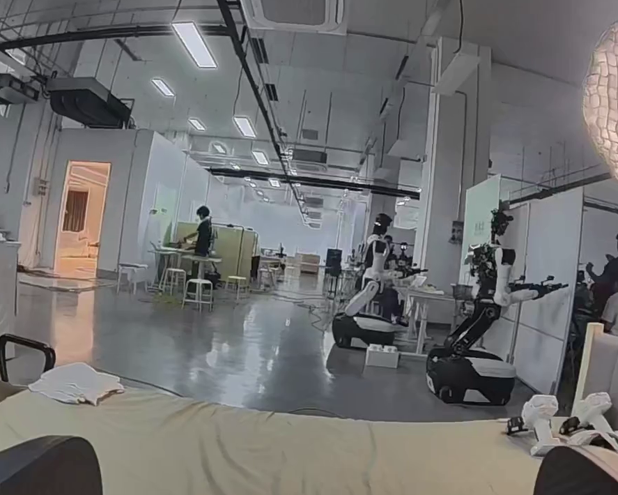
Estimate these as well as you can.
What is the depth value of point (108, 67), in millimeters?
around 6462 mm
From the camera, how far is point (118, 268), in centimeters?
around 666.4 cm
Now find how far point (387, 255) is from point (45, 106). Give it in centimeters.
around 690.4 cm
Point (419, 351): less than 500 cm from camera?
yep
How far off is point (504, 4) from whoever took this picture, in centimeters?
around 478.4 cm
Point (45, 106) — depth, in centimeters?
around 629.3 cm
